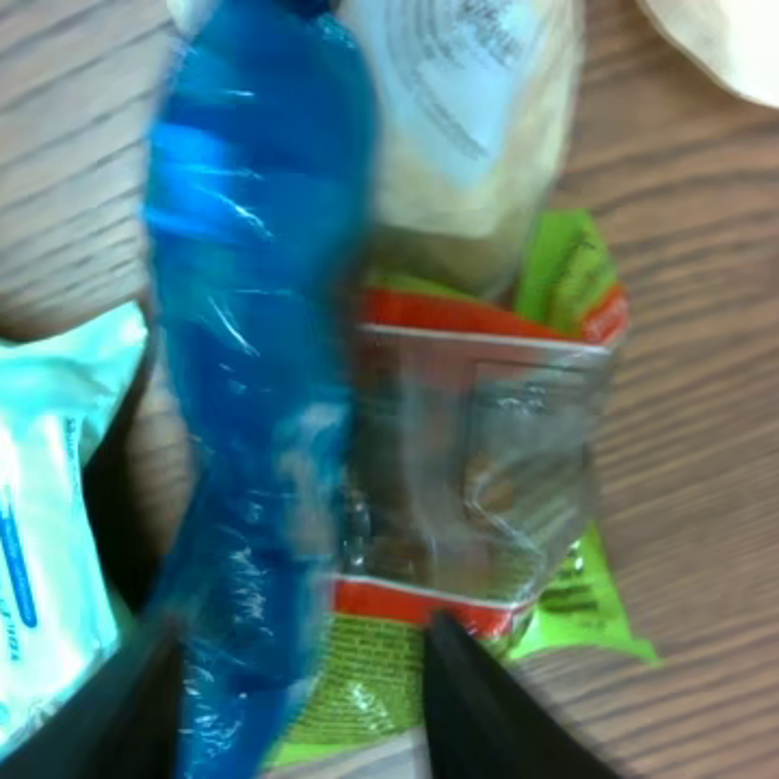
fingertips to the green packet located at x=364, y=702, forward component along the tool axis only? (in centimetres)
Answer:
5.7 centimetres
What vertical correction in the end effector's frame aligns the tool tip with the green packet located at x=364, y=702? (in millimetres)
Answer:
76 millimetres down
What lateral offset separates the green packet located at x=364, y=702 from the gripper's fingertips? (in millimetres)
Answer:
16 millimetres right
